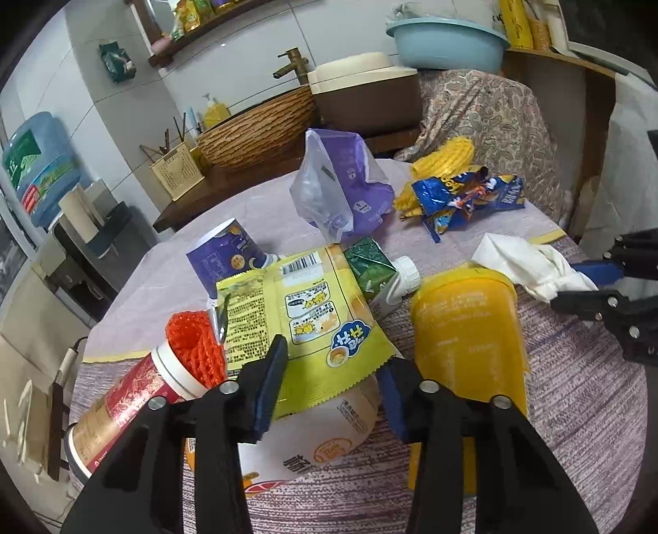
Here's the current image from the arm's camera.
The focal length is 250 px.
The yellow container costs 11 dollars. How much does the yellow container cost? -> It costs 11 dollars.
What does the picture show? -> Black robotic grippers reach over a round, cloth-covered table cluttered with wrappers, containers and other household items.
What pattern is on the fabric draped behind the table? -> A swirling, paisley-like print
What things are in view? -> There are snack wrappers, a purple cup, a yellow container, a red canister, a wicker basket, a blue basin, a large water bottle and black grippers.
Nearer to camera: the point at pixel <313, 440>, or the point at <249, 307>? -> the point at pixel <313, 440>
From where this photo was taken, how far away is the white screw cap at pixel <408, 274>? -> 173 millimeters
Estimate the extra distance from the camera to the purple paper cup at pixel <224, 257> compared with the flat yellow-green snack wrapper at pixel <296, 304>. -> 63 millimeters
